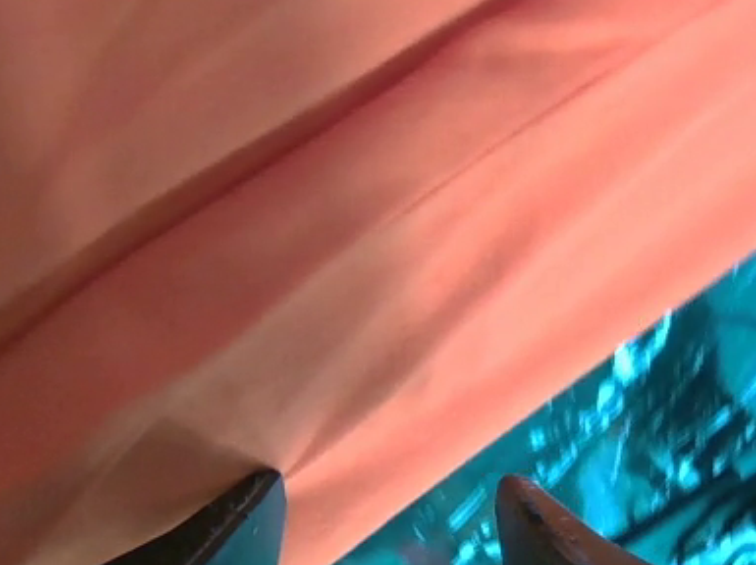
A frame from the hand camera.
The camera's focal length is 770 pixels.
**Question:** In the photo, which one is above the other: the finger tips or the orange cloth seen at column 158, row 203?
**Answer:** The orange cloth seen at column 158, row 203.

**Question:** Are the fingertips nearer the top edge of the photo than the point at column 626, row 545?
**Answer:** Yes.

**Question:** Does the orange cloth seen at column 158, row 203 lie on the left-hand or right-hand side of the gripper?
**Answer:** Left.

